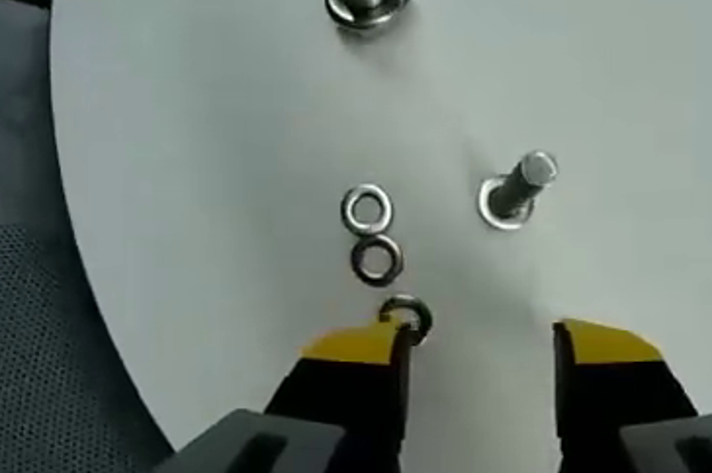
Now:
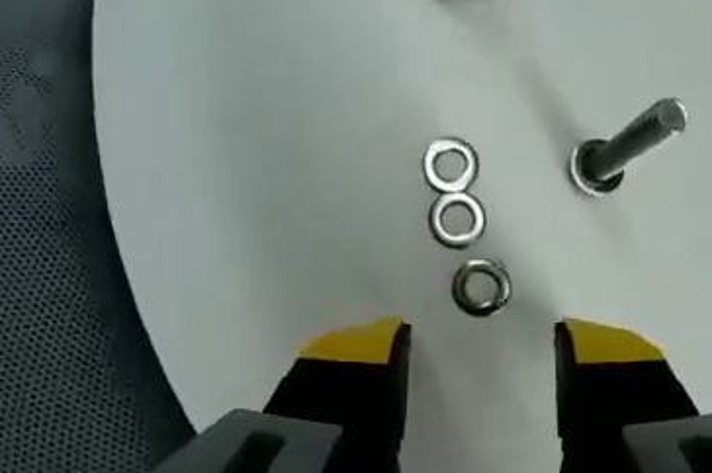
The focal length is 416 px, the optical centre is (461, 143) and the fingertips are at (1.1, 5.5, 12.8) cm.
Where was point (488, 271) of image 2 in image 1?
[410, 306]
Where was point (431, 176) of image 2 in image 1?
[350, 220]
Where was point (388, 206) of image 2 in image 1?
[315, 249]
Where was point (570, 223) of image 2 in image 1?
[484, 256]
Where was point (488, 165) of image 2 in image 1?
[402, 207]
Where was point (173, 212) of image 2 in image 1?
[133, 253]
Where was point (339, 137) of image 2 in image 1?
[268, 187]
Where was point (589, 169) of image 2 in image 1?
[497, 205]
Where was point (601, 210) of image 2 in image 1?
[515, 241]
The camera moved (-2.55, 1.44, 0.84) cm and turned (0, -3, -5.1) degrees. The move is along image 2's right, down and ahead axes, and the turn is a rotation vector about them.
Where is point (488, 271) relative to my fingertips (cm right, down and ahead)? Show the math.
Match in image 1: (410, 306)
Lens distortion: too large to triangulate
Depth ≈ 13.5 cm
Right of the camera = (x − centre x) × depth ÷ focal length = (488 − 461) × 13.5 ÷ 416 = 0.9 cm
Down from the camera = (y − centre y) × depth ÷ focal length = (271 − 143) × 13.5 ÷ 416 = 4.2 cm
From the fingertips = (right, down, depth) − fingertips = (0.9, 4.2, 13.5) − (1.1, 5.5, 12.8) = (-0.2, -1.3, 0.7) cm
Would the fingertips close on that exact spot? maybe
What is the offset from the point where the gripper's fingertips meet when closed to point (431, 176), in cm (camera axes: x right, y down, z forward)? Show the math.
Match in image 1: (350, 220)
Lens distortion: too large to triangulate
Depth ≈ 14.2 cm
Right of the camera = (x − centre x) × depth ÷ focal length = (431 − 461) × 14.2 ÷ 416 = -1.0 cm
Down from the camera = (y − centre y) × depth ÷ focal length = (176 − 143) × 14.2 ÷ 416 = 1.1 cm
From the fingertips = (right, down, depth) − fingertips = (-1.0, 1.1, 14.2) − (1.1, 5.5, 12.8) = (-2.1, -4.4, 1.4) cm
Would the fingertips close on that exact spot? no
